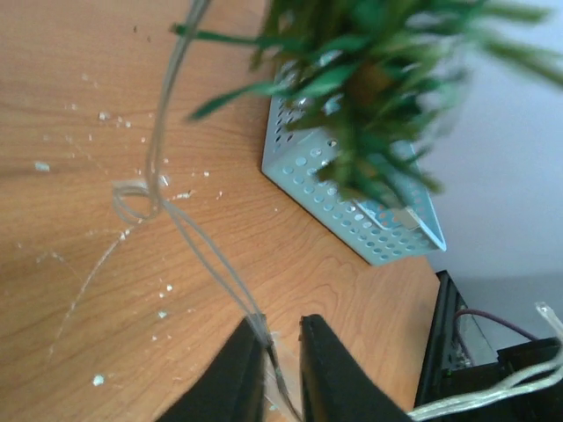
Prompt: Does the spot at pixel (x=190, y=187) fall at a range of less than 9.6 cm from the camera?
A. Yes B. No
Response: B

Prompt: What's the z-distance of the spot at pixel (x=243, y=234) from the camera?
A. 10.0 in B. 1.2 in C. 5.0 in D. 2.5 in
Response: A

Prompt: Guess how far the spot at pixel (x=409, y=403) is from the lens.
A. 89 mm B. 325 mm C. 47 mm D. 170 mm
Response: B

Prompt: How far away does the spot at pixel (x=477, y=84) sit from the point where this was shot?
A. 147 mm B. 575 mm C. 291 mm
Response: B

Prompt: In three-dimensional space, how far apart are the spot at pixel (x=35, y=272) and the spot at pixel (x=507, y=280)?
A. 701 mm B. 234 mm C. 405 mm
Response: A

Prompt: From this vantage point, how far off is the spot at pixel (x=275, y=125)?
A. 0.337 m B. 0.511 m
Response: A

